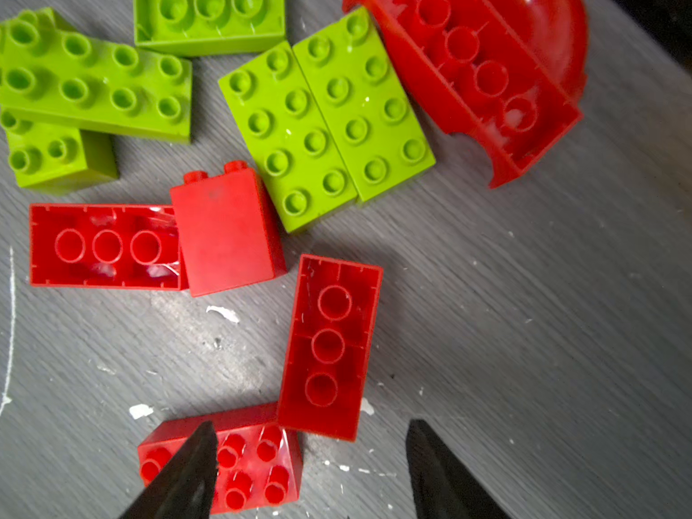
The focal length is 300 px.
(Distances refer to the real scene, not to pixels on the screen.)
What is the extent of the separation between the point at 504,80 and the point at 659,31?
0.079 metres

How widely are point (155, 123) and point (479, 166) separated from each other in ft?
0.456

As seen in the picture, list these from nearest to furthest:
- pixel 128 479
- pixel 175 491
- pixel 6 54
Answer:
pixel 175 491, pixel 6 54, pixel 128 479

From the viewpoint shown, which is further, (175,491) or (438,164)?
(438,164)

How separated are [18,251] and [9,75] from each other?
0.077 metres

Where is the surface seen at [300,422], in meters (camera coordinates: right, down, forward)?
(-0.018, 0.060, 0.115)

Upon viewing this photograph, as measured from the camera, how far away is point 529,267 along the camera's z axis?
0.141 meters

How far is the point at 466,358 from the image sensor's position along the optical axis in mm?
140

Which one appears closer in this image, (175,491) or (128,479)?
(175,491)

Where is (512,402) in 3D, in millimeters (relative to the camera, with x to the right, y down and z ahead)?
(73, 60, 141)

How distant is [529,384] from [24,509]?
0.247 meters

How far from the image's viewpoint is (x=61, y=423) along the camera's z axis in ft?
0.432

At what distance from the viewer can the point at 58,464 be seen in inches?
5.19

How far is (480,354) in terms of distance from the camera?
5.52 inches

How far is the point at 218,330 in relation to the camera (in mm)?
135

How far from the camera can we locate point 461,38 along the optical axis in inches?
4.74

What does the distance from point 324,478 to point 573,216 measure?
15.6cm

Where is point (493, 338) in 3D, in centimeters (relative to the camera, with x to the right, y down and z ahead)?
(6.4, 3.3, 14.0)

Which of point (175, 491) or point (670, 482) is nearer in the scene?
point (175, 491)

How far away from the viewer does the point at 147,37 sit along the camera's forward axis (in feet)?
0.403

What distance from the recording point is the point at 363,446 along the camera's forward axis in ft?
0.455

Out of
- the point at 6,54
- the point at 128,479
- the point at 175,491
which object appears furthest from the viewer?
the point at 128,479

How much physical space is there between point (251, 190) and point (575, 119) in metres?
0.119
